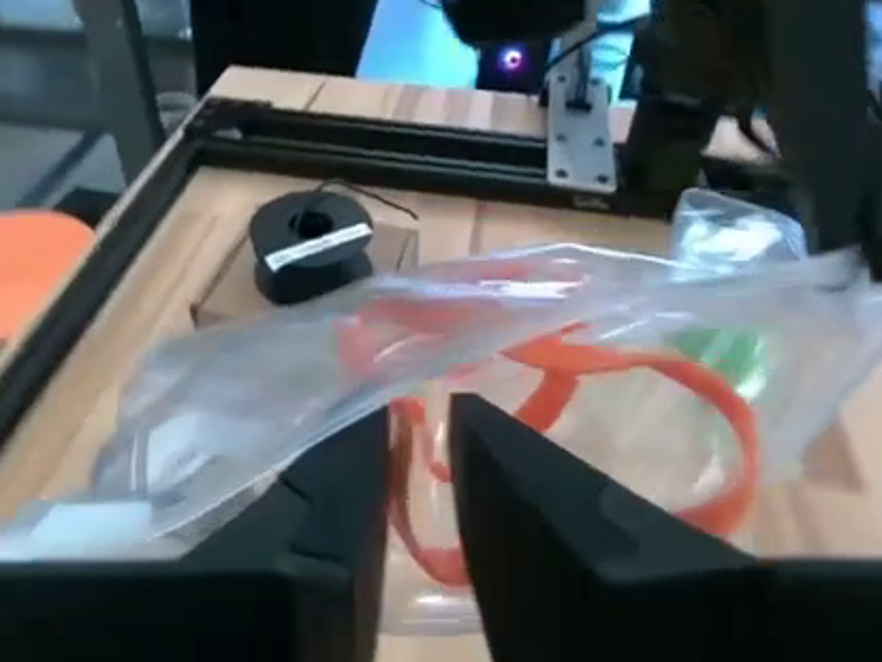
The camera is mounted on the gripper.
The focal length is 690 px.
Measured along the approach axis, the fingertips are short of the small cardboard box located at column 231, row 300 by 0.264 meters.
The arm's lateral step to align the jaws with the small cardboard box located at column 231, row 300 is 0.083 meters to the left.
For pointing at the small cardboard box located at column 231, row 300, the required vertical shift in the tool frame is down.
